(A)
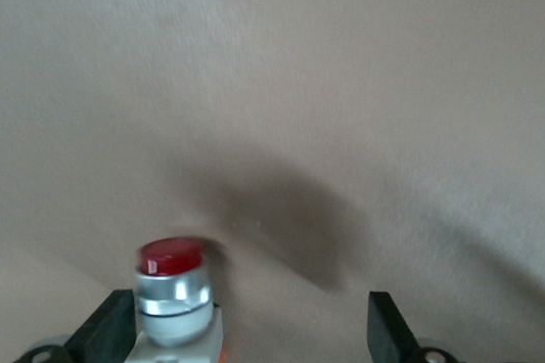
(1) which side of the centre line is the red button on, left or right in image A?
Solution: left
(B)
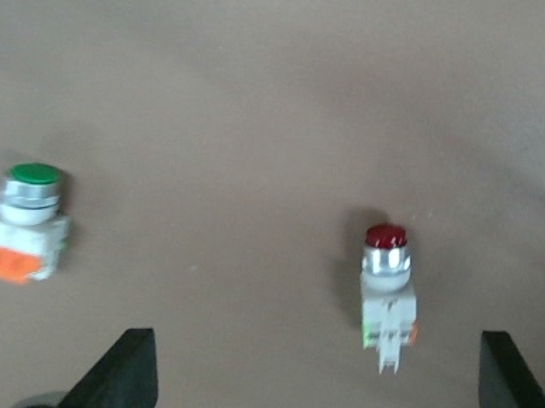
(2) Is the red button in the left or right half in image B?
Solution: right
